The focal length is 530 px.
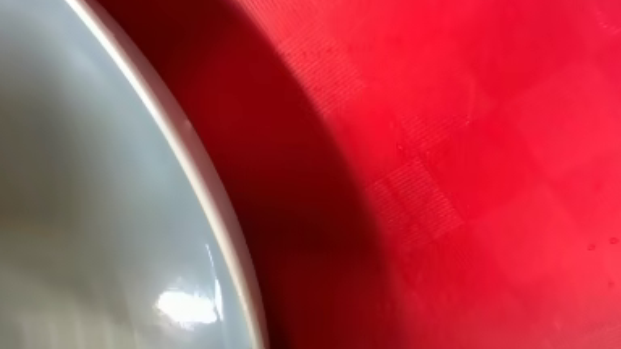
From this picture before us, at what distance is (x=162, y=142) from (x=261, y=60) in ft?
0.070

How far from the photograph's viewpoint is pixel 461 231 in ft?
0.274

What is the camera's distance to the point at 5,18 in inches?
3.41

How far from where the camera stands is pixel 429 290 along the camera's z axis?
3.44 inches

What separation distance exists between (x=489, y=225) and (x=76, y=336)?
8.5cm

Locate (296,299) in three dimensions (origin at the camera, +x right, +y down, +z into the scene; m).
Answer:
(-0.003, 0.023, 0.094)

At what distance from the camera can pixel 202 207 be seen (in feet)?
0.288

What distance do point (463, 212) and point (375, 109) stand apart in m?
0.021

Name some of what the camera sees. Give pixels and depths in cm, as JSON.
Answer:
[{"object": "plate", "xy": [46, 215], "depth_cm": 9.8}, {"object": "tray", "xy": [531, 151], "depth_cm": 7.8}]

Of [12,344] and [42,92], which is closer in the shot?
[42,92]

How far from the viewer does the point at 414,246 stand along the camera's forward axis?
0.086 meters

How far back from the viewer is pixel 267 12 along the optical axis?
0.266 feet

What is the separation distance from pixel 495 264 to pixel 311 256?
0.030m

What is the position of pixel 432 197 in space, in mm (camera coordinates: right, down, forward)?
(19, 4, 83)

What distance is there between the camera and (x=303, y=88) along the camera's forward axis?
0.273ft

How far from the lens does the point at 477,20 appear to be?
7.5 cm

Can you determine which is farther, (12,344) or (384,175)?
(12,344)
